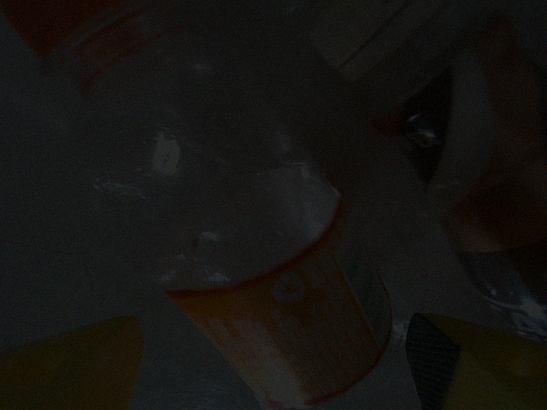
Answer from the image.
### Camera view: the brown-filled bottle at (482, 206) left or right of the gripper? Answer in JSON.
{"result": "right"}

